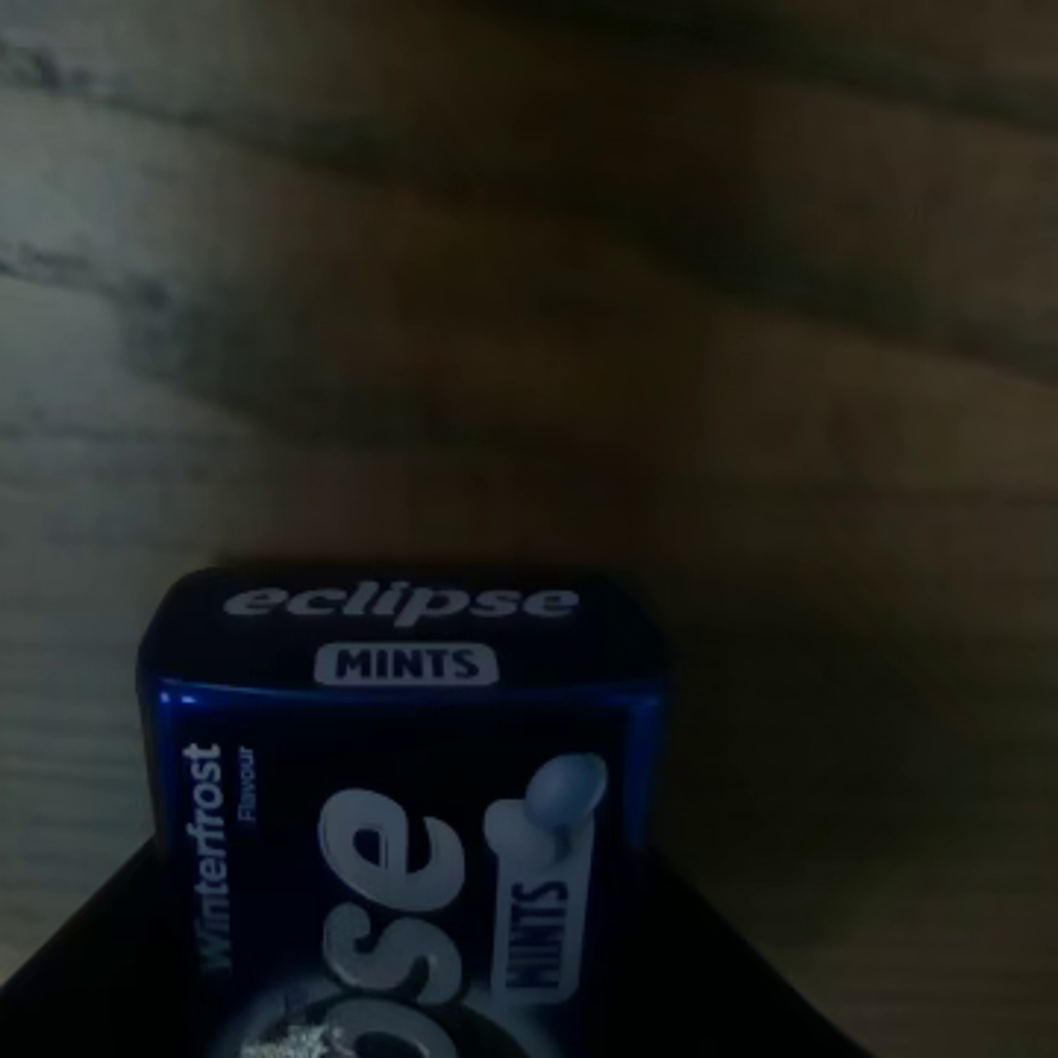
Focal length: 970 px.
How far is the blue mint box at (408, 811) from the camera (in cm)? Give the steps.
Physical size ≈ 3.8 cm
Edges: (157, 811), (648, 811)
Apparent size = 648 − 157 = 491 px
Distance = focal length × physical size / apparent size = 970 × 3.8 / 491 = 7.5 cm
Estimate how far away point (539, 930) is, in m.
0.076
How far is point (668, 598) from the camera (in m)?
0.093
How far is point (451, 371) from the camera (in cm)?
8.6
